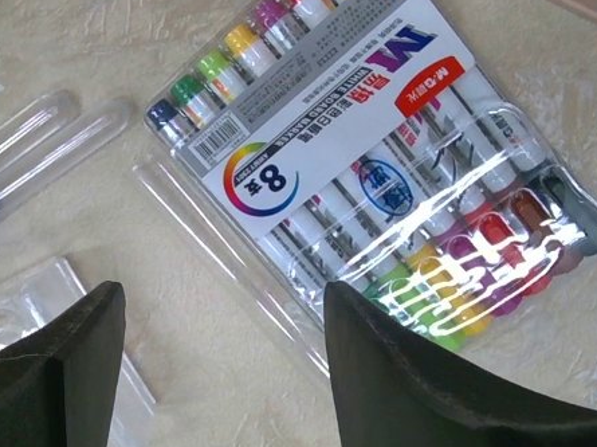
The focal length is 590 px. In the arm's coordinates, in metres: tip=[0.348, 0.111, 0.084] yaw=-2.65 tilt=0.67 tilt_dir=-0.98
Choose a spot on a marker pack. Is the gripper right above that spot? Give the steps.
Marker pack: at (358, 171)
Where the gripper would land: (238, 236)
Gap right in the picture ≈ 0.041 m
Gap up in the picture ≈ 0.024 m
Picture right, in the arm's axes = (cos(yaw), sin(yaw)) = (cos(-2.65), sin(-2.65)) = (-0.882, -0.472)
Picture up, in the arm's axes = (-sin(yaw), cos(yaw)) = (0.472, -0.882)
Move = gap right * picture right + gap up * picture up = 0.041 * (-0.882, -0.472) + 0.024 * (0.472, -0.882) = (-0.025, -0.041) m
Target = tip + move = (0.348, 0.111) + (-0.025, -0.041) = (0.323, 0.070) m
Distance to move = sqrt((-0.025)^2 + (-0.041)^2) = 0.048 m
Lined up (within 0.02 m)? 0.048 >= 0.02, so no
